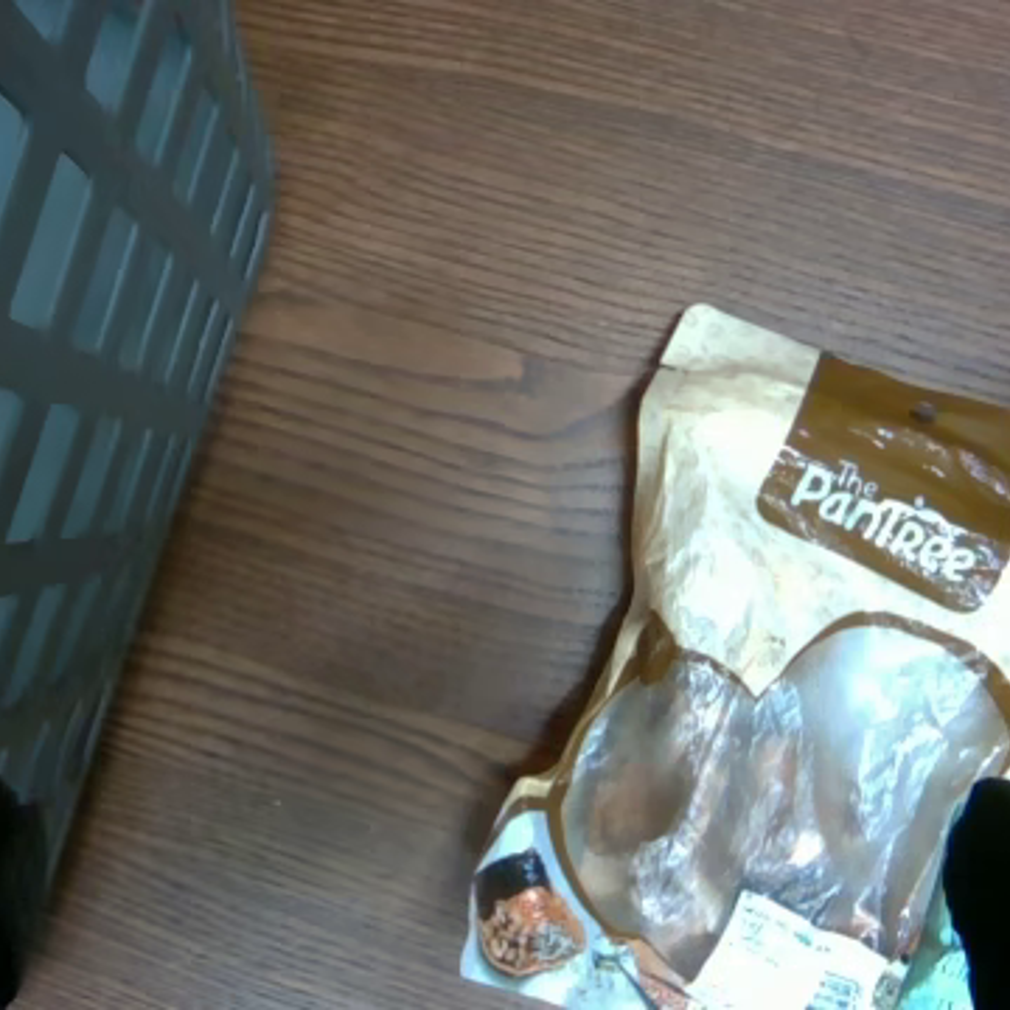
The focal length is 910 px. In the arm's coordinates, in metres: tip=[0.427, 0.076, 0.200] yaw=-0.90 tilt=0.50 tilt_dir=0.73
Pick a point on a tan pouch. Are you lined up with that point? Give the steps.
Tan pouch: at (913, 551)
Where the gripper would land: (483, 642)
Gap right in the image ≈ 0.130 m
Gap up in the image ≈ 0.032 m
Image right, in the arm's axes = (cos(yaw), sin(yaw)) = (cos(-0.90), sin(-0.90)) = (0.622, -0.783)
Image up, in the arm's axes = (-sin(yaw), cos(yaw)) = (0.783, 0.622)
Move = gap right × image right + gap up × image up = 0.130 × (0.622, -0.783) + 0.032 × (0.783, 0.622) = (0.106, -0.082) m
Goal = tip + move = (0.427, 0.076) + (0.106, -0.082) = (0.533, -0.006) m
Distance to move = √(0.106² + (-0.082)²) = 0.134 m
Lined up (within 0.02 m)? 0.134 ≥ 0.02, so no
